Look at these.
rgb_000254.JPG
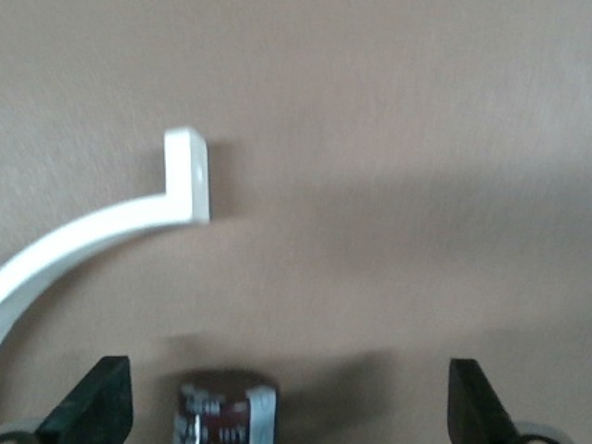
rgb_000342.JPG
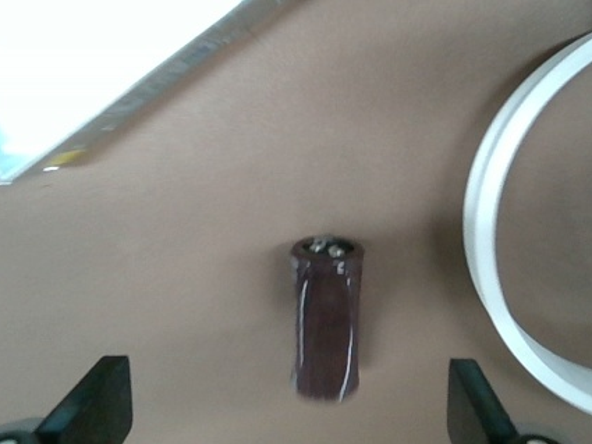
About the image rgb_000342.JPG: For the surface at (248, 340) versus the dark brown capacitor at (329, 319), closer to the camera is the dark brown capacitor at (329, 319).
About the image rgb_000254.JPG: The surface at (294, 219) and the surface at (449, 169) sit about 2.1 inches from each other.
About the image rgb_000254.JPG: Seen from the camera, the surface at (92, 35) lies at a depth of 6.8 inches.
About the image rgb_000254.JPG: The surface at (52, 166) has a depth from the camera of 6.8 inches.
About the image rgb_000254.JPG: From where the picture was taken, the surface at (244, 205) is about 6.9 inches away.
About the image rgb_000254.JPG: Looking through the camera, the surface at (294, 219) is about 6.9 inches away.
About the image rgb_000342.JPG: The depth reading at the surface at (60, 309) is 10.2 inches.
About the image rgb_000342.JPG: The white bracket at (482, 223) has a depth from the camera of 7.9 inches.
